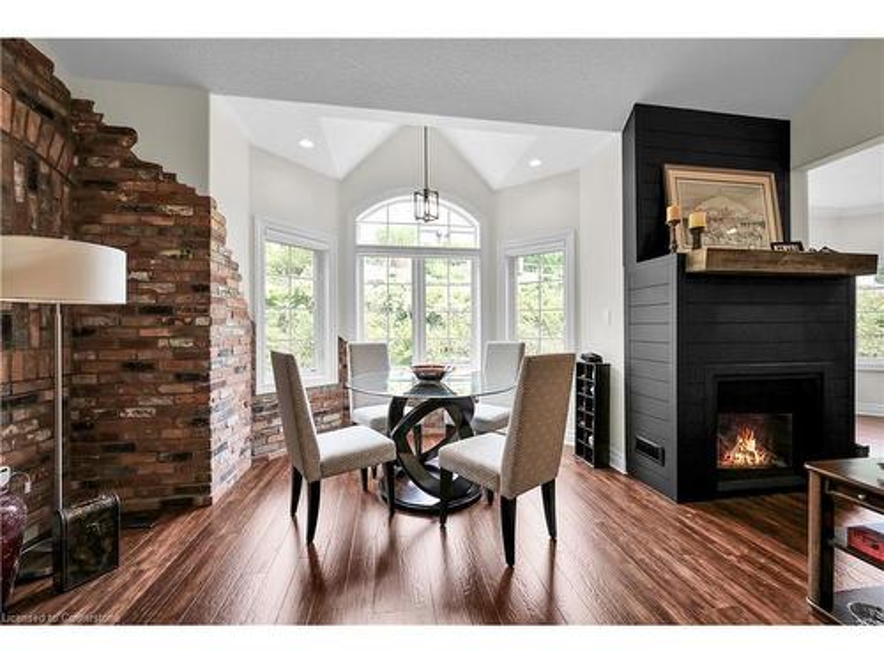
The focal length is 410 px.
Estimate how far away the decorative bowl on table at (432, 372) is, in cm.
272.5
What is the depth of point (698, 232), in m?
2.551
